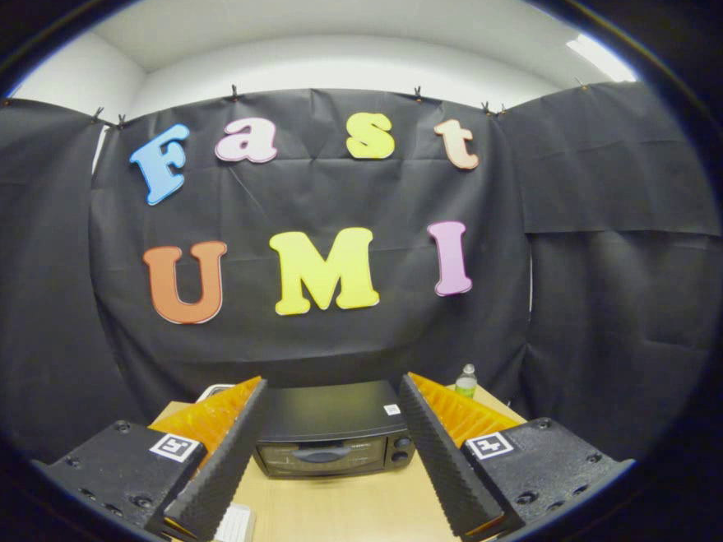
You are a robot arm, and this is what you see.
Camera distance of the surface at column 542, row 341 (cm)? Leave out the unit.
97.5
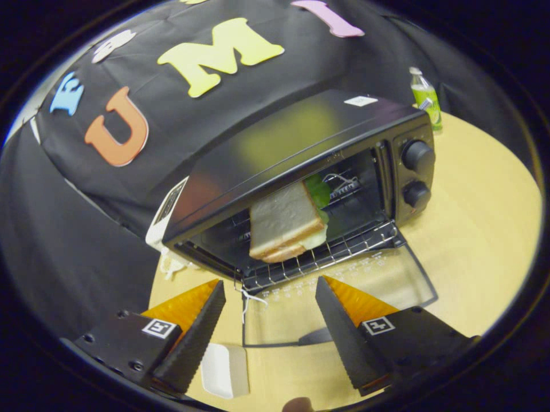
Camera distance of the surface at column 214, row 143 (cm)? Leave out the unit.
53.3
